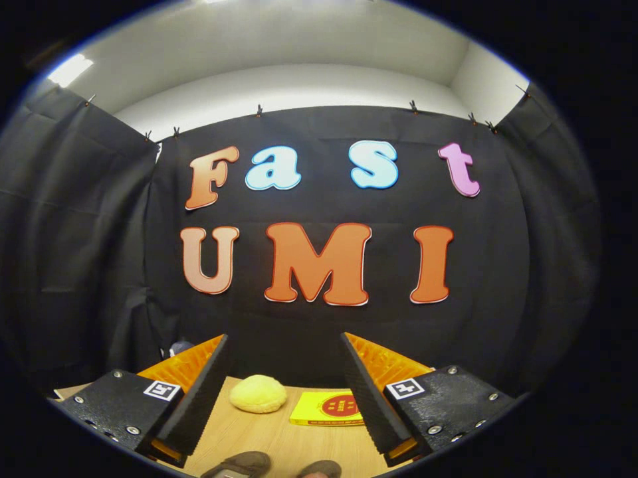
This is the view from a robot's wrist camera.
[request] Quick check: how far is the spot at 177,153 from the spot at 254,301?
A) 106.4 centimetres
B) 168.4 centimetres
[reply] A) 106.4 centimetres
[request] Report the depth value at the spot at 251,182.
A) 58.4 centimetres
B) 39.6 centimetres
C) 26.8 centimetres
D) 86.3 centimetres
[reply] D) 86.3 centimetres
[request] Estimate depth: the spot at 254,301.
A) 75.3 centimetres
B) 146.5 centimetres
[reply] A) 75.3 centimetres
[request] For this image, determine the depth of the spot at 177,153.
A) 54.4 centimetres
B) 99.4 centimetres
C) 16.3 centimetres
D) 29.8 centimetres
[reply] B) 99.4 centimetres
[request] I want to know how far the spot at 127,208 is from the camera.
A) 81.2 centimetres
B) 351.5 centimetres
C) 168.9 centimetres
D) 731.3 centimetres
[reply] A) 81.2 centimetres
